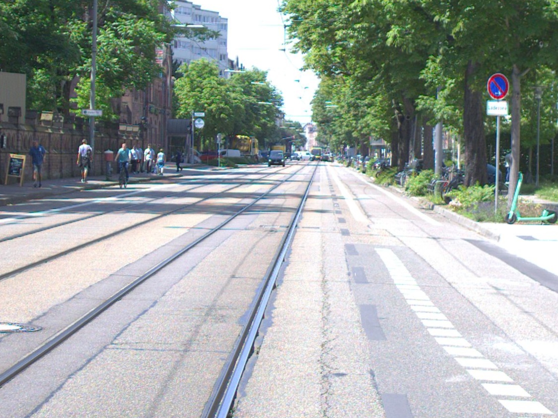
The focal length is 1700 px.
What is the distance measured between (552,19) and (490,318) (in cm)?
2350

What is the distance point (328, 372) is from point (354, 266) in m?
11.3

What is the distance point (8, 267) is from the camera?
21226 mm

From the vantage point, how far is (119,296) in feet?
57.6

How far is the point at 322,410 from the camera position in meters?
10.2

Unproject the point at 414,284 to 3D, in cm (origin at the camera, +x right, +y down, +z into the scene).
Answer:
(164, 90, 2054)

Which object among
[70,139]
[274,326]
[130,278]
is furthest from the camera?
[70,139]

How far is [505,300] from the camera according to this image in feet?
61.3

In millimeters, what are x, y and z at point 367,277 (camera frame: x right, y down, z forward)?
(1096, 836, 21019)

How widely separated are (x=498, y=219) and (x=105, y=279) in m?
20.7

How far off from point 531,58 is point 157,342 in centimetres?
2735

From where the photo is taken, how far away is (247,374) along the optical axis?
11891 mm

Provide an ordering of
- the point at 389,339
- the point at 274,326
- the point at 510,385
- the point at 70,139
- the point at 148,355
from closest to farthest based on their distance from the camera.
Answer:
the point at 510,385 → the point at 148,355 → the point at 389,339 → the point at 274,326 → the point at 70,139

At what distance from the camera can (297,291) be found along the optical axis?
18603 mm

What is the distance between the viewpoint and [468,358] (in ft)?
42.4

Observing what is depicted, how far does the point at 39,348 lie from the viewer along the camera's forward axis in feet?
42.5

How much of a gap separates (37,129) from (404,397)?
55.5 meters

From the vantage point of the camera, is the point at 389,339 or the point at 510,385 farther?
the point at 389,339

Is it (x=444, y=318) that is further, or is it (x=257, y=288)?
(x=257, y=288)

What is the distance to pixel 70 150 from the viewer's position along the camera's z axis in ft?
240

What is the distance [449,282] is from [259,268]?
2461 mm

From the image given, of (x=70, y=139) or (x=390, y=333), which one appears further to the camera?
(x=70, y=139)

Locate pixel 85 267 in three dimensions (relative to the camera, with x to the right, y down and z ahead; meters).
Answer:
(-2.43, 0.73, 21.28)
